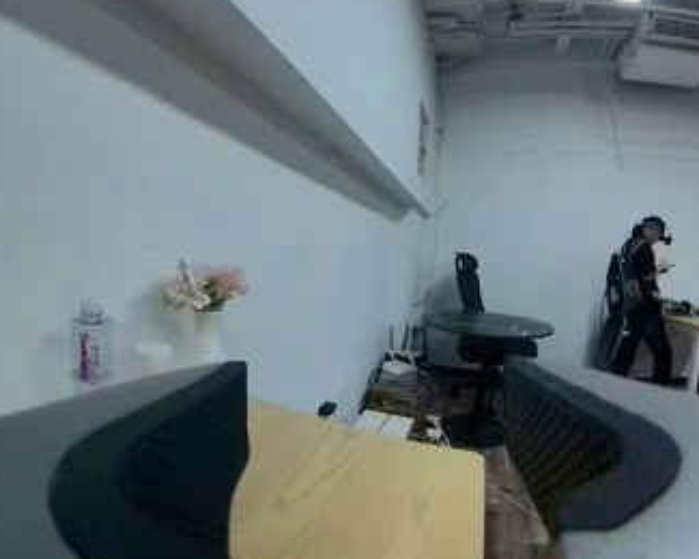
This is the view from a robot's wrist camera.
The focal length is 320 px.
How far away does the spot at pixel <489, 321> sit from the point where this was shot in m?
1.98m.
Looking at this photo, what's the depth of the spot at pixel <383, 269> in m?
2.12m.
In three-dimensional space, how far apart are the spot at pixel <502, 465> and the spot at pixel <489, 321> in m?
0.84m.
